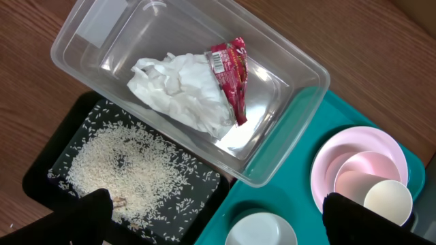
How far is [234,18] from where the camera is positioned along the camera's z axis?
0.302 metres

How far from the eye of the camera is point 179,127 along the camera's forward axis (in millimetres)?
367

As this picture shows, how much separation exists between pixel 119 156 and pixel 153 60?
6.66 inches

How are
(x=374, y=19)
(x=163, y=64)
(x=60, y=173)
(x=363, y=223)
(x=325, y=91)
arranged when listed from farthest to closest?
(x=374, y=19), (x=60, y=173), (x=163, y=64), (x=325, y=91), (x=363, y=223)

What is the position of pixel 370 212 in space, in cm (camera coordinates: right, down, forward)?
(5.0, 3.0, 7.3)

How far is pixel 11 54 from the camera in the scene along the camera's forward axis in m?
0.351

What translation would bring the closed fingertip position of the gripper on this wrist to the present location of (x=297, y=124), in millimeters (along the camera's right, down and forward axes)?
(110, -33, 210)

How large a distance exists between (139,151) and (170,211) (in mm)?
116

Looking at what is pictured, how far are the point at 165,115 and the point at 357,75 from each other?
1.166ft

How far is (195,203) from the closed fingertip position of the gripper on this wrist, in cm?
31.3

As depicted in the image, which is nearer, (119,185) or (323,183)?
(119,185)

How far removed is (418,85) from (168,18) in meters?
0.482

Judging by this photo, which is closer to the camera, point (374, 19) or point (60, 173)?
point (60, 173)

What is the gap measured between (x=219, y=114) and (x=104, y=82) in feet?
0.606

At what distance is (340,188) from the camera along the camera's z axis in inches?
14.61

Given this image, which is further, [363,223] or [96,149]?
[96,149]

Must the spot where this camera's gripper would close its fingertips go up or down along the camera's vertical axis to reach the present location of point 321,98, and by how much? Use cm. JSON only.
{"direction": "up", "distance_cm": 6.7}

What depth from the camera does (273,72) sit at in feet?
1.263

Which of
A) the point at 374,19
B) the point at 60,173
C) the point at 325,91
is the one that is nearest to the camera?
the point at 325,91

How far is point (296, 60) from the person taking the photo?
303 millimetres

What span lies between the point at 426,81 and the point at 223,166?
43.5 cm

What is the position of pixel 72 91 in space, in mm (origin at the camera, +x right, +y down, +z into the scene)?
(-240, -51, 360)

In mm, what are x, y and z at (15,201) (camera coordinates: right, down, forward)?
(-335, 129, 360)

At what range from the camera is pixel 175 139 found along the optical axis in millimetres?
295

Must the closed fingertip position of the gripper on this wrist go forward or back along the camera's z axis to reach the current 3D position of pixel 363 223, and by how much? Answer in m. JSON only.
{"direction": "back", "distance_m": 0.025}

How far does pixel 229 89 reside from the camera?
352 millimetres

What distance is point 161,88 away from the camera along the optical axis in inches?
13.27
